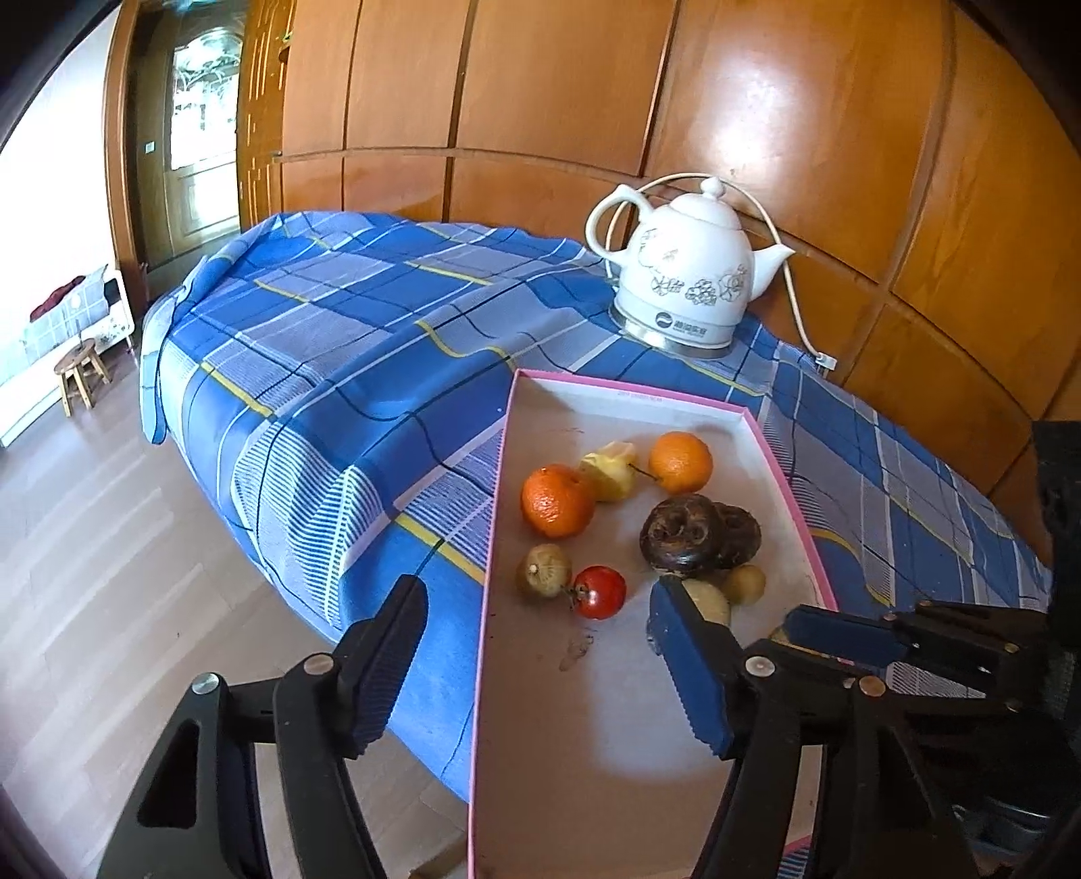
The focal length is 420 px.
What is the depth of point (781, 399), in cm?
38.0
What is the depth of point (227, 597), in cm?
64.3
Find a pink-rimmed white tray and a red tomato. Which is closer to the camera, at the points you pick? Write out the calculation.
Pink-rimmed white tray: pixel (608, 721), depth ≈ 15.7 cm
Red tomato: pixel (600, 591), depth ≈ 18.1 cm
Compare the depths: 15.7 < 18.1
Answer: pink-rimmed white tray
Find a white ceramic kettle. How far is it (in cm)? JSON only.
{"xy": [689, 270], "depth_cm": 35.8}
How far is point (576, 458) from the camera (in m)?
0.272
